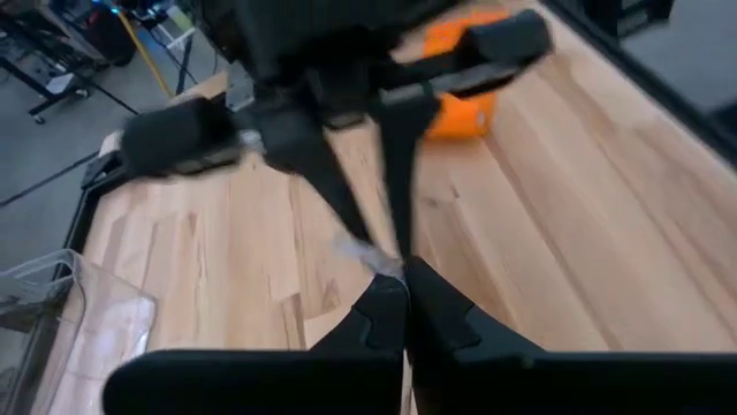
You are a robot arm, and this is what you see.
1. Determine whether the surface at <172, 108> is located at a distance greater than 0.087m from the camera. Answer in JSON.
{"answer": true}
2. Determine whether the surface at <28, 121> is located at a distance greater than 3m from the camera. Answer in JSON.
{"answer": true}
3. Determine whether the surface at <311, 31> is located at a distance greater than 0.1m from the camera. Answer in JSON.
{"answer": true}
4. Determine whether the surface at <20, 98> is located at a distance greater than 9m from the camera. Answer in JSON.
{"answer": false}
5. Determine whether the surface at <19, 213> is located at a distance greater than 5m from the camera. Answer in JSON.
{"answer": false}
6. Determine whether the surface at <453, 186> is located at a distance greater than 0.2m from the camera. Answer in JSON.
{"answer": true}
